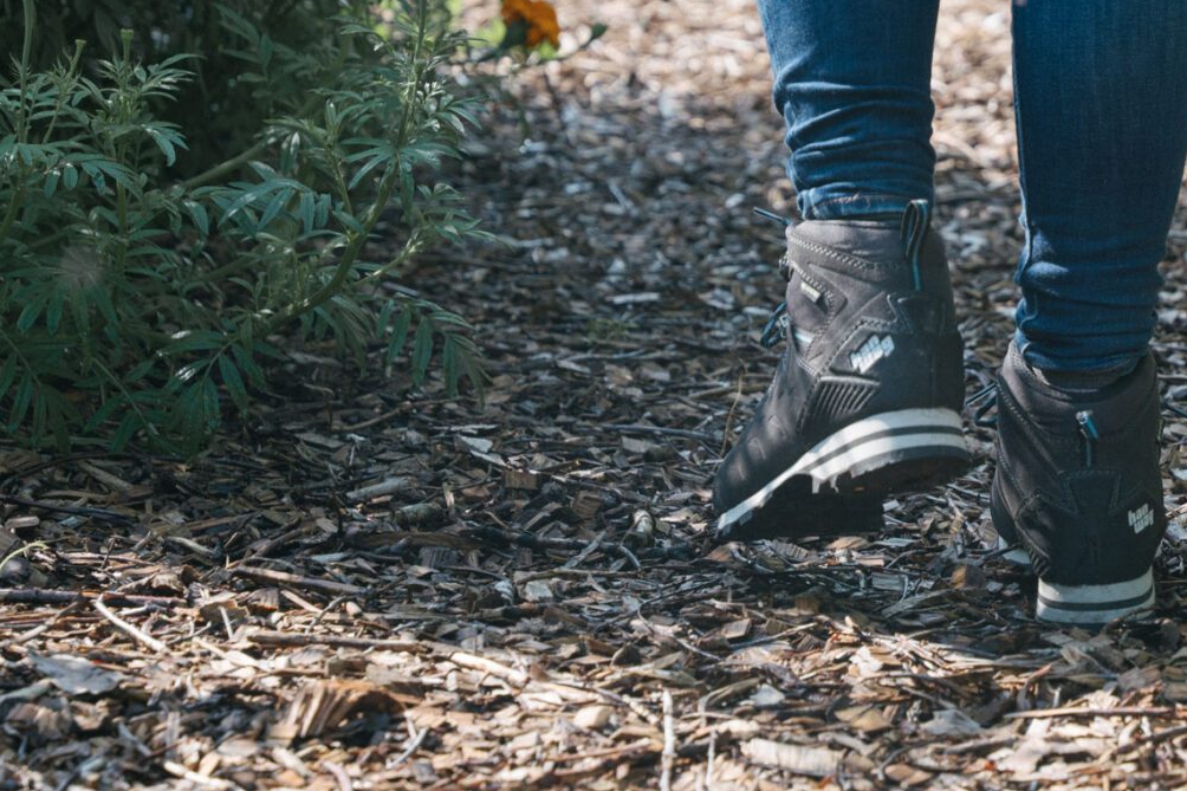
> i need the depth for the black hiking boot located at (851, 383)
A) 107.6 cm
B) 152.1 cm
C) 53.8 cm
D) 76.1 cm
B)
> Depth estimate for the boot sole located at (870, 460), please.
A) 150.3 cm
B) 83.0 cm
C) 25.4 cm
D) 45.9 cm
A)
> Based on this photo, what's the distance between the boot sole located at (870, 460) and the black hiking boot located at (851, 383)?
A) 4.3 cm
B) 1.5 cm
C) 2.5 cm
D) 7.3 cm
A)
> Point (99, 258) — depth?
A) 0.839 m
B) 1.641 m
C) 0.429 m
B)
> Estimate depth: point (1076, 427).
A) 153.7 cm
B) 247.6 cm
A)
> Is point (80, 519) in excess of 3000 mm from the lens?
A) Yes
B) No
B)
